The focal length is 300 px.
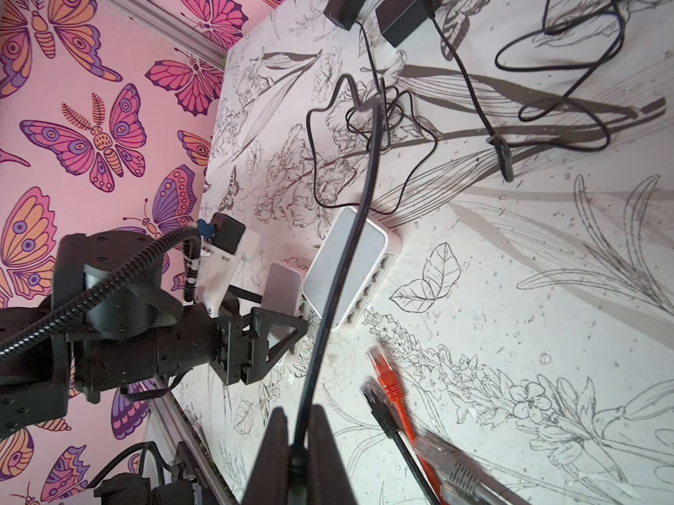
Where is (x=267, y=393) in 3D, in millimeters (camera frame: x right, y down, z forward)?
(-92, 168, 384)

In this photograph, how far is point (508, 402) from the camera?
0.214 metres

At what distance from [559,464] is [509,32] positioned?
27.2cm

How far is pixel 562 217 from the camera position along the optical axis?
21.0 cm

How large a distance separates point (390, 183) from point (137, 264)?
0.225 metres

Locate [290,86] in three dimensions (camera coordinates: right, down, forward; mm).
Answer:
(-72, -230, 446)

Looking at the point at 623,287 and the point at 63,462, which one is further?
the point at 63,462

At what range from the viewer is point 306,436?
8.7 centimetres

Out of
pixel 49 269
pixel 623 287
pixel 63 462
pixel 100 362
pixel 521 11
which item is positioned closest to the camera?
pixel 623 287

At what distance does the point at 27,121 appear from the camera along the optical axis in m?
0.469

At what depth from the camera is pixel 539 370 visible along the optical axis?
206mm

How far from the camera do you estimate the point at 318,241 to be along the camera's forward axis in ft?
1.172

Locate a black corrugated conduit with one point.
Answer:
(123,267)

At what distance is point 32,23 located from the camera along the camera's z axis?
0.460 meters

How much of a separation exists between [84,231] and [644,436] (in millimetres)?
759

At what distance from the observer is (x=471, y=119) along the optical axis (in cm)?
25.7

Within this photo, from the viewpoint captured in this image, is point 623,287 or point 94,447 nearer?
point 623,287

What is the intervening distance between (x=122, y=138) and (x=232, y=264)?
1.652 ft
